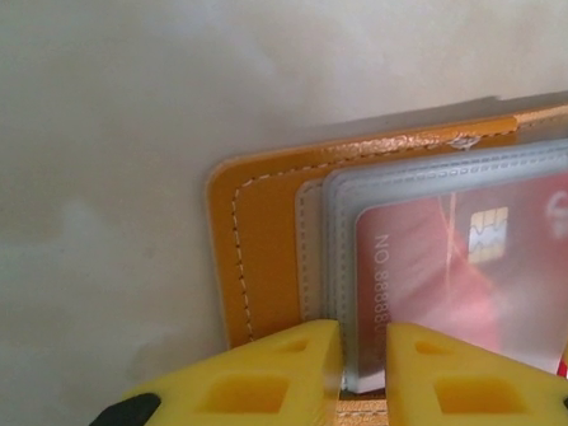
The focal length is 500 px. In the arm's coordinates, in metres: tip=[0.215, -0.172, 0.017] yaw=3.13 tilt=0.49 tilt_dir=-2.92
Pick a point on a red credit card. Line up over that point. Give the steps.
Red credit card: at (483, 266)
Going straight down, the gripper lands at: (361, 344)
Error right in the picture ≈ 0.025 m
Error up in the picture ≈ 0.012 m
Picture right, in the arm's axes = (cos(yaw), sin(yaw)) = (cos(3.13), sin(3.13)) = (-1.000, 0.012)
Picture up, in the arm's axes = (-sin(yaw), cos(yaw)) = (-0.012, -1.000)
Move = error right · picture right + error up · picture up = 0.025 · (-1.000, 0.012) + 0.012 · (-0.012, -1.000) = (-0.025, -0.012) m
Target = tip + move = (0.215, -0.172) + (-0.025, -0.012) = (0.190, -0.184) m
Distance to move = √((-0.025)² + (-0.012)²) = 0.028 m
Lined up already (within 0.02 m)? 0.028 ≥ 0.02, so no
